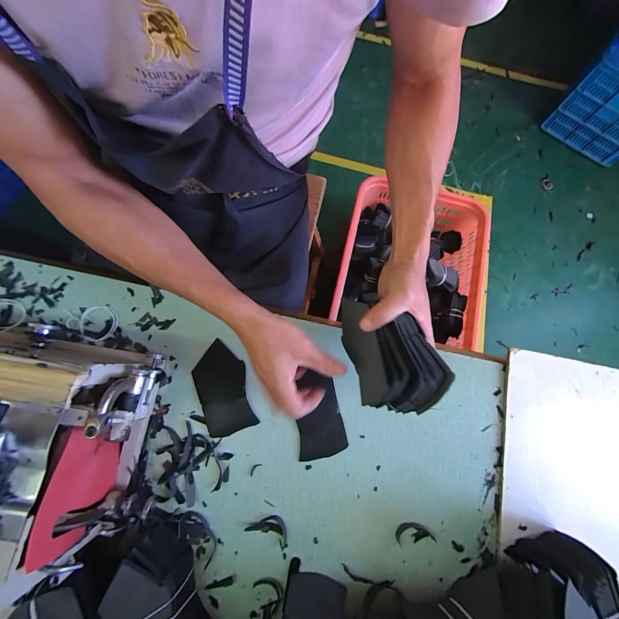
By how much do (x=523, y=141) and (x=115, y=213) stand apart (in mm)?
2061

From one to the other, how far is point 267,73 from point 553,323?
161.7cm

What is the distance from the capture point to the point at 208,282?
0.301 meters

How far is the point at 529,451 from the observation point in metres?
0.409

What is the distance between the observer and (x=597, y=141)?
4.851 feet

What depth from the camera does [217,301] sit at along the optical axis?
291mm

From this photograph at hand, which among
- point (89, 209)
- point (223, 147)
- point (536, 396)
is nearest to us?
point (223, 147)

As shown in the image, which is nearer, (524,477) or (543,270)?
(524,477)

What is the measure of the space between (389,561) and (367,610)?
2.51 inches

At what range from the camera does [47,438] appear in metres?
0.277

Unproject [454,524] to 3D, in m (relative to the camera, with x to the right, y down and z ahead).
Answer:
(0.206, 0.306, 0.396)

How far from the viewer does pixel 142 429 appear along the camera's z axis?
40.8 centimetres

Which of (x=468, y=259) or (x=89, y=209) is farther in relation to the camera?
(x=468, y=259)

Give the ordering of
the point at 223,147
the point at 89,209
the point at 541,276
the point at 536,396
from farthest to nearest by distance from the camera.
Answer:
the point at 541,276 > the point at 536,396 > the point at 89,209 > the point at 223,147

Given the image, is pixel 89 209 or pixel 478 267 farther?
pixel 478 267

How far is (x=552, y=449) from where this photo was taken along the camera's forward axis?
41.0 centimetres

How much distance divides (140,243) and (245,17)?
0.210 m

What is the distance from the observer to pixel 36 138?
0.223 metres

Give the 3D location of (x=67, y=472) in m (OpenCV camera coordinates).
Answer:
(-0.262, 0.176, 0.301)

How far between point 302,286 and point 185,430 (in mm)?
309

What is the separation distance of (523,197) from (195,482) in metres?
1.932

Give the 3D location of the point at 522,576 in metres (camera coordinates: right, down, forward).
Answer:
(0.241, 0.302, 0.315)

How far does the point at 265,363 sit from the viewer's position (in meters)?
0.297
